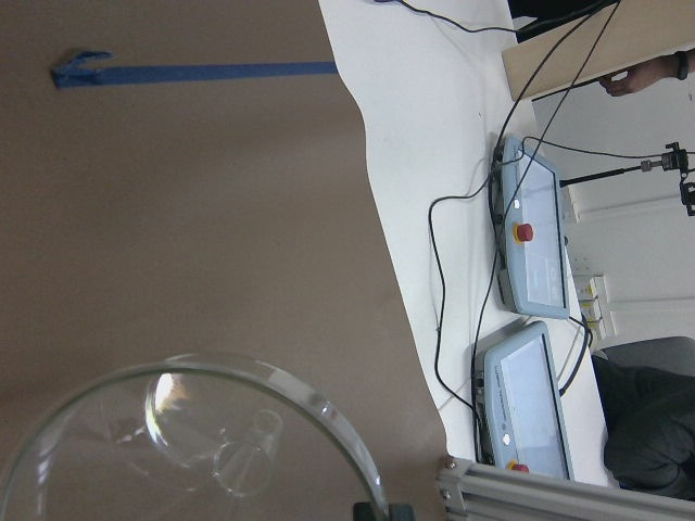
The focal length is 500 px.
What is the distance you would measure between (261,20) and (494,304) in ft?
1.847

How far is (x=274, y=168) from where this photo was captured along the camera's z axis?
0.350m

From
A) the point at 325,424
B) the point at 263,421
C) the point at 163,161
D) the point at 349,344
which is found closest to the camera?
the point at 325,424

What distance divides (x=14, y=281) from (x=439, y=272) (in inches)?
20.66

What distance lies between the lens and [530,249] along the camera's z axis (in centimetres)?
82.2

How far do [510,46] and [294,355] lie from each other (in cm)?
82.2

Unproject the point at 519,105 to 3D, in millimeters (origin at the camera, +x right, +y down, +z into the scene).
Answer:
(316, -288, 926)

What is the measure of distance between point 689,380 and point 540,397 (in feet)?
2.030

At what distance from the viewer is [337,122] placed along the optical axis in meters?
0.399

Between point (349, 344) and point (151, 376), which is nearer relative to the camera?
point (151, 376)

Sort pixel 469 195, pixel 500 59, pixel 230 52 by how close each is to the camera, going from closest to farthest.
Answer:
pixel 230 52
pixel 469 195
pixel 500 59

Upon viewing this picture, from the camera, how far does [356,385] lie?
0.386 metres

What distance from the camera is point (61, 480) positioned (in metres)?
0.190

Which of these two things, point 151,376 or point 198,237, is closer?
point 151,376

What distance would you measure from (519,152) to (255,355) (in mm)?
653

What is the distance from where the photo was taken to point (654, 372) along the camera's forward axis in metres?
1.240

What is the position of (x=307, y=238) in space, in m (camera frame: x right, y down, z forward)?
(-0.029, -0.018, 0.366)

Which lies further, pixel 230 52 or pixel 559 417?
pixel 559 417

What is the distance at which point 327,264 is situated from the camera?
0.377 metres

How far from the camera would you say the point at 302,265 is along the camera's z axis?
1.178ft

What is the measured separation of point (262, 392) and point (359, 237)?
232 mm

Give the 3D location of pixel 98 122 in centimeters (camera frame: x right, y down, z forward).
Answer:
(-13.2, -7.5, 26.7)

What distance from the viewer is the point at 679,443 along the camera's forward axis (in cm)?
101.7
